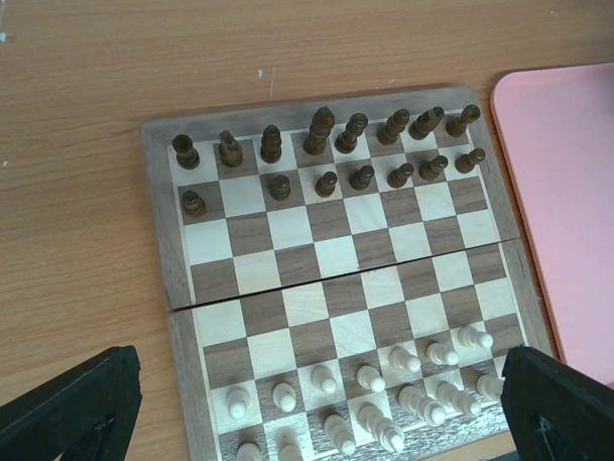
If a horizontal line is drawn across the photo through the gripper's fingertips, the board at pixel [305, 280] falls above it.
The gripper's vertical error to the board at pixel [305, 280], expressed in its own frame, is 0.09 m down.
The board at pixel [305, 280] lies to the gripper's left.
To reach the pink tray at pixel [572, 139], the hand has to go right.
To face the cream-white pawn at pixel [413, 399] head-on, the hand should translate 0.07 m right and 0.15 m down.
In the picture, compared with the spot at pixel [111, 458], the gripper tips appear higher.
